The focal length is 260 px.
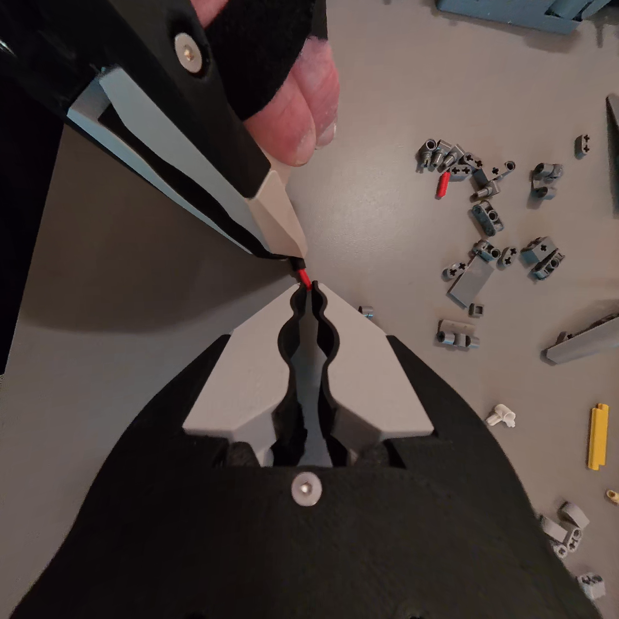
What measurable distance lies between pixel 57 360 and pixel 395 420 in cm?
17.1

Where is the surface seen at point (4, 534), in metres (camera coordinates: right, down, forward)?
(-0.153, 0.113, 0.131)

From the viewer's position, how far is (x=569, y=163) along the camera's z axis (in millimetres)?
183

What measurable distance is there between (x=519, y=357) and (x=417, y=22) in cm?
23.3

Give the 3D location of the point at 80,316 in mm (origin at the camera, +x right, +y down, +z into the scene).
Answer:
(-123, 4, 140)

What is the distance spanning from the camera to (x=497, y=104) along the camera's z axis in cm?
17.8

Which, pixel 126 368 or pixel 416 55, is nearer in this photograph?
pixel 126 368

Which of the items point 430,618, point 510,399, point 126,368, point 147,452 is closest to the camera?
point 430,618

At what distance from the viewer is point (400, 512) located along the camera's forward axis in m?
0.046

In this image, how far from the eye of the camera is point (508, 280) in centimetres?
17.4

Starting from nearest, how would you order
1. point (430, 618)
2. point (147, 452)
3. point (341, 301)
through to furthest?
point (430, 618) < point (147, 452) < point (341, 301)

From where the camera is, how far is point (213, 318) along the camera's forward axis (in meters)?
0.149

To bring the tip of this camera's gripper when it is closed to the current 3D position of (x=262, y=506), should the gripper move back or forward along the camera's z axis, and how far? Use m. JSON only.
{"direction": "back", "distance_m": 0.105}

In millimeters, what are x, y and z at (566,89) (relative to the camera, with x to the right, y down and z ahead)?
(183, -157, 185)

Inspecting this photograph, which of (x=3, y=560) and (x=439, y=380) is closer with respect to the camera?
(x=439, y=380)

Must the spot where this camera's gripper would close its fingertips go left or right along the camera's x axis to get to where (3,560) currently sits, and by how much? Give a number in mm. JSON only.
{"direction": "left", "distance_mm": 154}

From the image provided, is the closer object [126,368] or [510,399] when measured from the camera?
[126,368]

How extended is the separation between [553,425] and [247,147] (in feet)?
0.790

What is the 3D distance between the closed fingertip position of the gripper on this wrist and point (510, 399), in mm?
152

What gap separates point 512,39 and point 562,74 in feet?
0.144

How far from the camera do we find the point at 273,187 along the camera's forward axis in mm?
92

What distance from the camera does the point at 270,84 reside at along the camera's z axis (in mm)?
74

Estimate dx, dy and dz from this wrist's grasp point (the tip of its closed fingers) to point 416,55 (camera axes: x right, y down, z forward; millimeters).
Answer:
(70, -153, 19)

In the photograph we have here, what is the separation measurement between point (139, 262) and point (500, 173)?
0.227 m

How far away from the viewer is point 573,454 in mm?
174

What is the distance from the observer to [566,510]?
167 mm

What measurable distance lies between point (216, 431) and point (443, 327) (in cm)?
14.8
